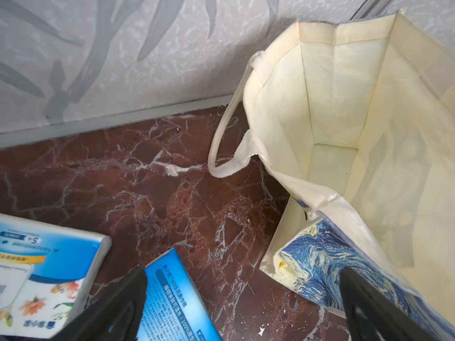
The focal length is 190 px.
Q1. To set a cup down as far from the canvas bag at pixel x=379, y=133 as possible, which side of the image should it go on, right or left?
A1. left

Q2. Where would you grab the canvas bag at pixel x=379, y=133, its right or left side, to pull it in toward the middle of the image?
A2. left

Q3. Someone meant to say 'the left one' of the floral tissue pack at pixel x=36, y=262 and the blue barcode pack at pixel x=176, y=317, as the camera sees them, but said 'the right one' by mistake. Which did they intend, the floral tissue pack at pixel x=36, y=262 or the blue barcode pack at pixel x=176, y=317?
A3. the floral tissue pack

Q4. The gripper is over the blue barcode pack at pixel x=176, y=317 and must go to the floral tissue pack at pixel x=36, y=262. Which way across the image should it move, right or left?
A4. left

